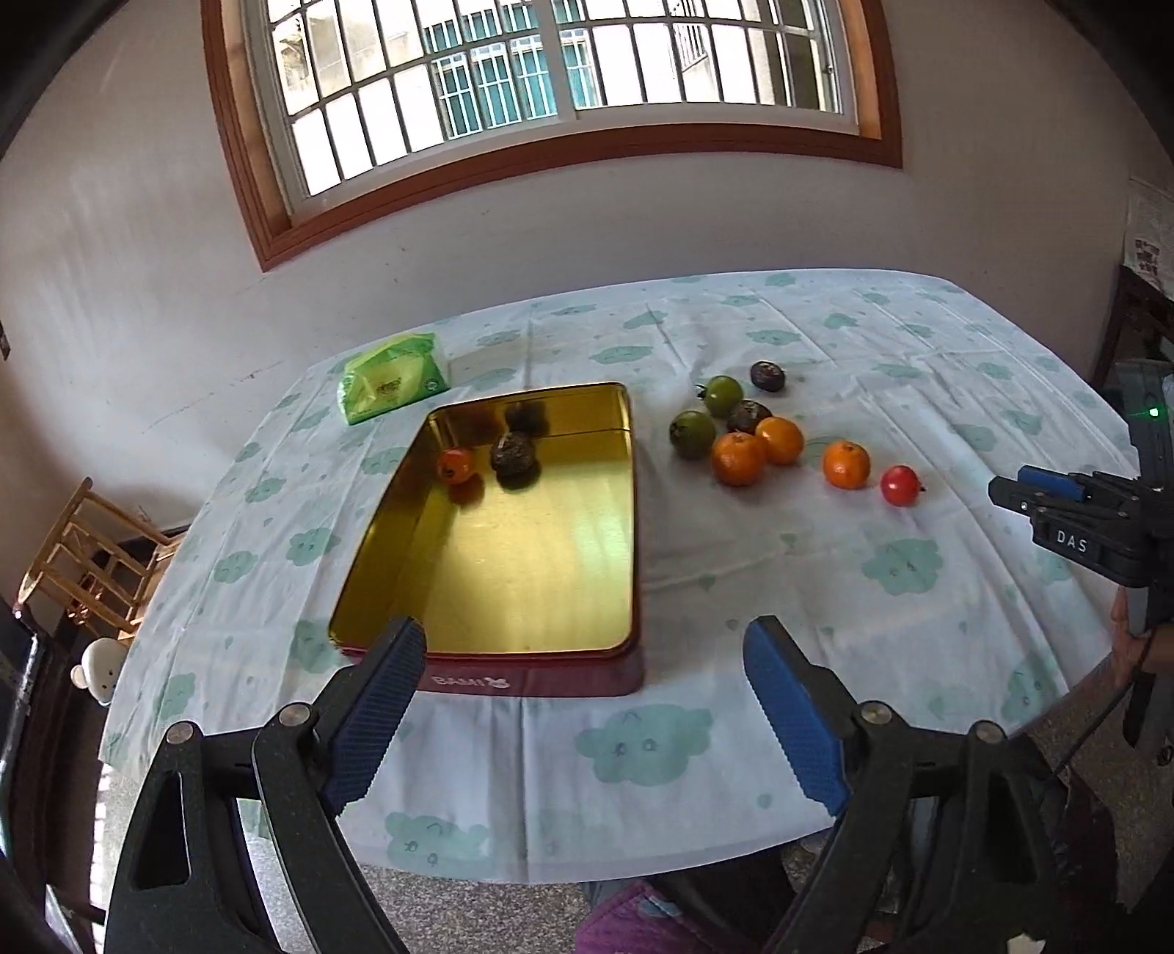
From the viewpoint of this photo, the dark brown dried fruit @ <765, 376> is sixteen inches away.
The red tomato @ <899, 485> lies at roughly ten inches from the camera.
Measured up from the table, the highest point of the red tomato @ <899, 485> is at one inch.
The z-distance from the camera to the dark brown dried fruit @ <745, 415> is fourteen inches.
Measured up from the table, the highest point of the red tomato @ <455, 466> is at one inch.
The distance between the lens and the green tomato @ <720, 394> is fourteen inches.
